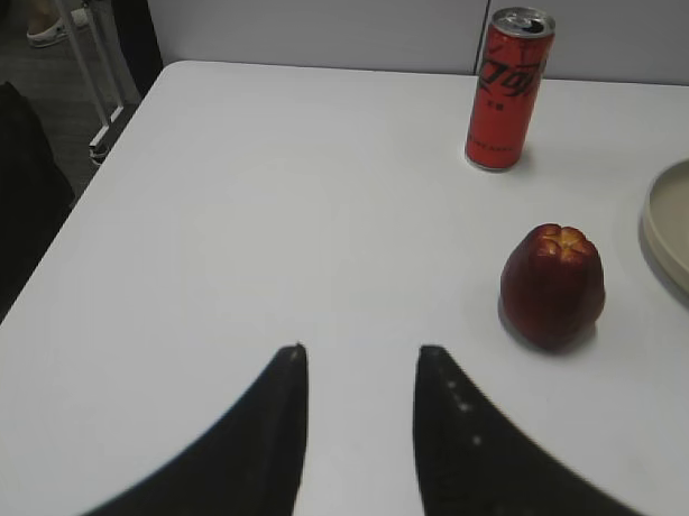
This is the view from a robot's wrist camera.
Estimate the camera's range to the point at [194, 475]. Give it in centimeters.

7.1

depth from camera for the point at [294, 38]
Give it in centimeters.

66.0

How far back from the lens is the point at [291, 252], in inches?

18.3

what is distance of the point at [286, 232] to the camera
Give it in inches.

18.9

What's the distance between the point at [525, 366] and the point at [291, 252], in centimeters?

20.4

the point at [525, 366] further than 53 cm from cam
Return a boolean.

false

